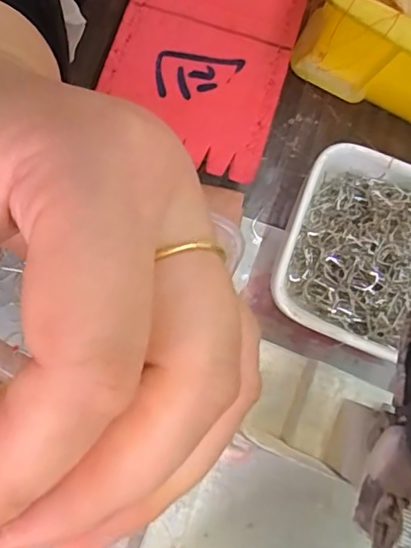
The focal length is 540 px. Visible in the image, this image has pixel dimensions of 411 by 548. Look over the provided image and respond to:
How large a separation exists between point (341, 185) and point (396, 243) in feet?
0.123

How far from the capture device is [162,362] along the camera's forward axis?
10.1 centimetres

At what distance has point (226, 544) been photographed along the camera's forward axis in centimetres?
22.7

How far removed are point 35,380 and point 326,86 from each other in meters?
0.226

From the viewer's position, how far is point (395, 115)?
275mm

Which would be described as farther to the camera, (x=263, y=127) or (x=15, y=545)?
(x=263, y=127)

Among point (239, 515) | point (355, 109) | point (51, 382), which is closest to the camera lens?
point (51, 382)

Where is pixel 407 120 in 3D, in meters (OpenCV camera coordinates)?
(0.102, -0.080, 0.275)

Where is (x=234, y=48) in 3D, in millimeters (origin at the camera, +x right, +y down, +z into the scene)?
(14, -107, 242)

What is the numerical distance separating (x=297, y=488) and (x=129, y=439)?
0.498 feet

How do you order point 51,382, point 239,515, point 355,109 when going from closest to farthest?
point 51,382
point 239,515
point 355,109

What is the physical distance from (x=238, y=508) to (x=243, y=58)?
0.189m

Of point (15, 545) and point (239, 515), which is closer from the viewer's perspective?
point (15, 545)

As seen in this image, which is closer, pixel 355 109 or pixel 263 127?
pixel 263 127

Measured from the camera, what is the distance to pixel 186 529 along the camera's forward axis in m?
0.226

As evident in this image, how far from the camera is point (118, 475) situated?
99 mm

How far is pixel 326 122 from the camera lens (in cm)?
27.0

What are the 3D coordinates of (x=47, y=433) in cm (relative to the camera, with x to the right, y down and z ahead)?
(-2.5, 2.4, 8.9)

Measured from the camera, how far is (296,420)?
0.227 m

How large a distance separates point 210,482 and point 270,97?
6.44 inches

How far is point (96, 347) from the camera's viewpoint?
0.088 meters

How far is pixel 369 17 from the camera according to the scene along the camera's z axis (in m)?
0.198

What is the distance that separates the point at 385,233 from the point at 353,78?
3.16 inches
